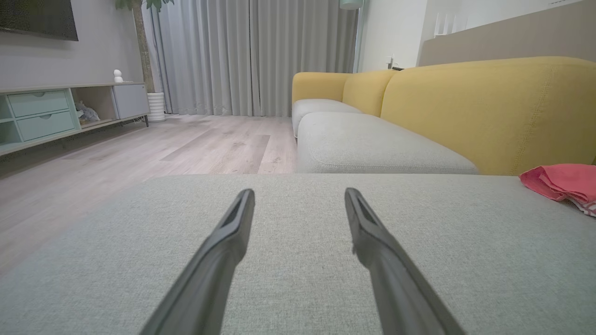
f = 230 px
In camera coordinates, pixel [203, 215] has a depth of 32 centimetres.
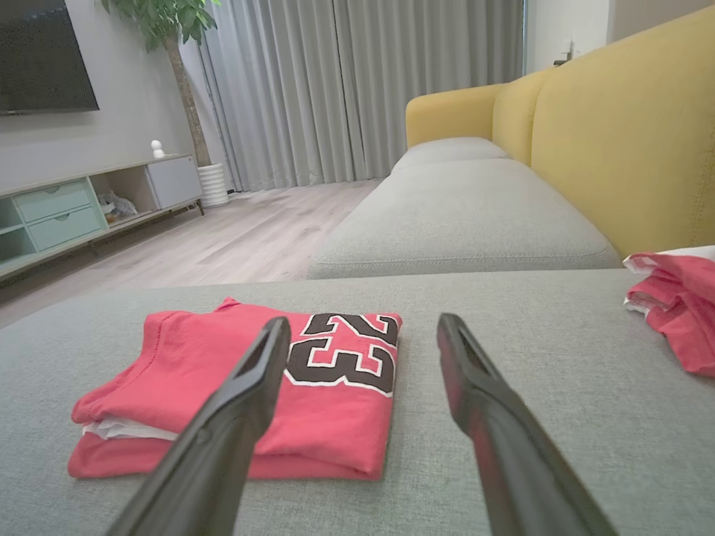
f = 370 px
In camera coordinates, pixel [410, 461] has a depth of 20 centimetres.
